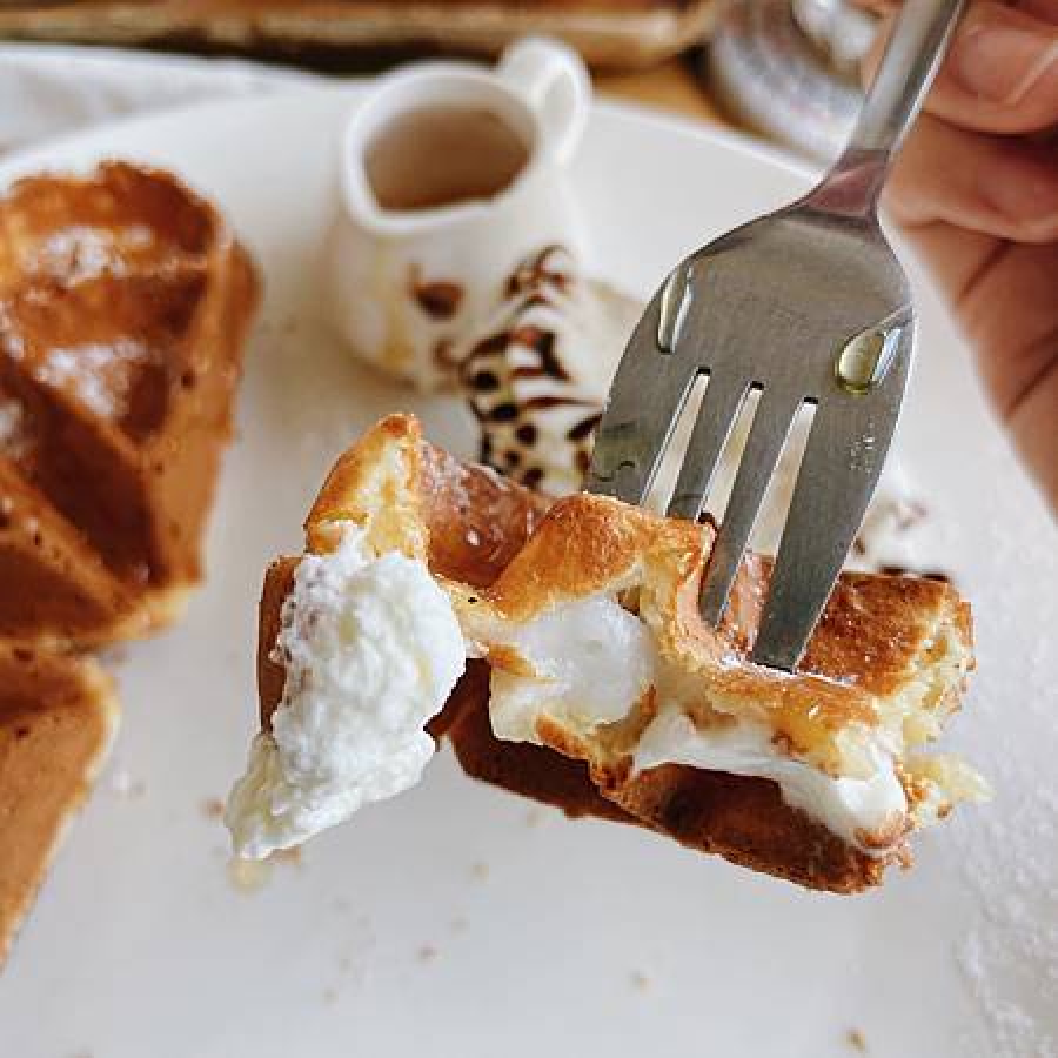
Query: Roughly how long would you say the golden brown waffle seen at 647,558 is? Reply in plain English.
Result: Roughly 6.0 cm at its longest.
Query: Please estimate how far the golden brown waffle seen at 647,558 lies from the fork tine seen at 812,511. Reply in plain English.
Result: Around 2.3 cm.
Query: How far is the golden brown waffle seen at 647,558 from where the picture was taken? Reply in plain English.
Result: About 19.4 cm.
